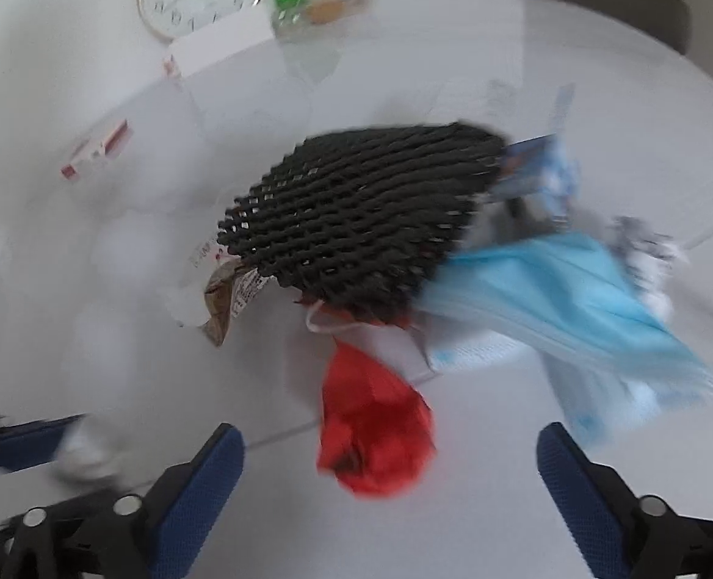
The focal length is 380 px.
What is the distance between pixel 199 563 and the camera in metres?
0.149

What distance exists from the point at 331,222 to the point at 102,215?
360 millimetres

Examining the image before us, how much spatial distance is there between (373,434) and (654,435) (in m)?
0.142

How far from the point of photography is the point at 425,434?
0.428 feet

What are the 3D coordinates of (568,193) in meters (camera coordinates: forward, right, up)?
(0.161, 0.103, 0.050)

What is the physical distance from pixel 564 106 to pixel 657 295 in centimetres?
24.6

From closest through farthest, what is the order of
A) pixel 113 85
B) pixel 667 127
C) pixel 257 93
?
pixel 667 127, pixel 257 93, pixel 113 85

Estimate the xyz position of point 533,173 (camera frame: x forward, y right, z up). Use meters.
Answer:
(0.140, 0.073, 0.050)

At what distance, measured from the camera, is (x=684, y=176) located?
214mm

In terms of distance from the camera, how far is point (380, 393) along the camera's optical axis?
0.459 feet

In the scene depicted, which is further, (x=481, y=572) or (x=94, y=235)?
(x=94, y=235)

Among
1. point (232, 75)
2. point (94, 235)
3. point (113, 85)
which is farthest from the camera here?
point (113, 85)

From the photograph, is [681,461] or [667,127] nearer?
[681,461]

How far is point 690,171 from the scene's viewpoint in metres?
0.216

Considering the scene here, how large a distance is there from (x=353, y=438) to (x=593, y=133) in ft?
1.011

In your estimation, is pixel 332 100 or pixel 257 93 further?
pixel 257 93

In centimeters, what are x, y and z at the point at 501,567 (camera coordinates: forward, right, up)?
(12.1, 6.1, -12.1)

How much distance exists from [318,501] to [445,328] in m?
0.103

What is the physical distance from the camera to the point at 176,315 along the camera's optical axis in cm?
22.1

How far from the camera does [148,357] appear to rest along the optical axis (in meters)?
0.230

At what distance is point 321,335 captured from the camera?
208 millimetres

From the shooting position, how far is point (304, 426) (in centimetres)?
18.1

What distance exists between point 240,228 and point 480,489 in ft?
0.562
